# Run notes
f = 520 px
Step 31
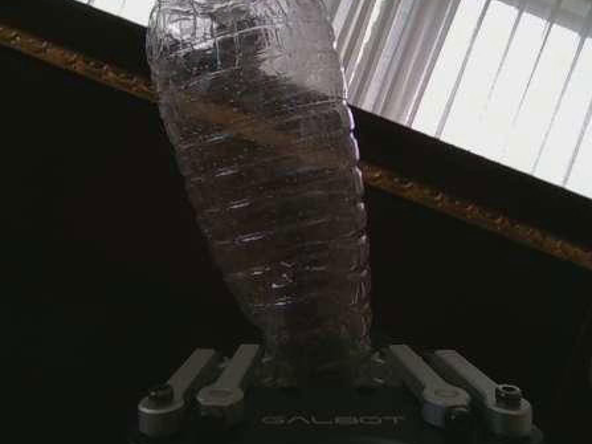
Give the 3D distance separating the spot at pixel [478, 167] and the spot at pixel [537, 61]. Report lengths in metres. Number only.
2.68
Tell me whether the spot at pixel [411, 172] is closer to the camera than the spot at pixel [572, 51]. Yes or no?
yes
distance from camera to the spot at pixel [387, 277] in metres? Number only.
0.36
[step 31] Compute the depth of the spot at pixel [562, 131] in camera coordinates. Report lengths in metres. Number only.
2.66
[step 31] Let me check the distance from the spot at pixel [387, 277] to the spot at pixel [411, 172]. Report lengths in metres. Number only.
0.07
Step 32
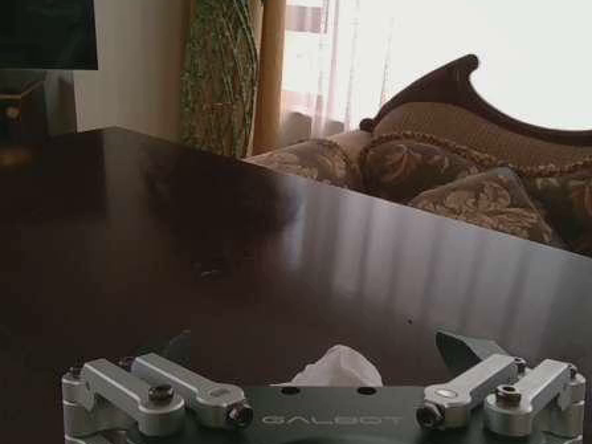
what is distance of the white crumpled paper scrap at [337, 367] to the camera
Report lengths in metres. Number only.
0.25
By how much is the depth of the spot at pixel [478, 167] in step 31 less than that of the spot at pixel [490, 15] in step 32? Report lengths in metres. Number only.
1.74
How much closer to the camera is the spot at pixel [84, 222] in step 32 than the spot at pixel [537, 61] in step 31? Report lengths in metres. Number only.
2.21
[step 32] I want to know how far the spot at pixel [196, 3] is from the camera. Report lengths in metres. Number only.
1.96
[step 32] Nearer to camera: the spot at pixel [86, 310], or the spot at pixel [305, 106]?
spot at pixel [86, 310]
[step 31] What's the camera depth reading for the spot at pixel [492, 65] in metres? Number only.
2.65
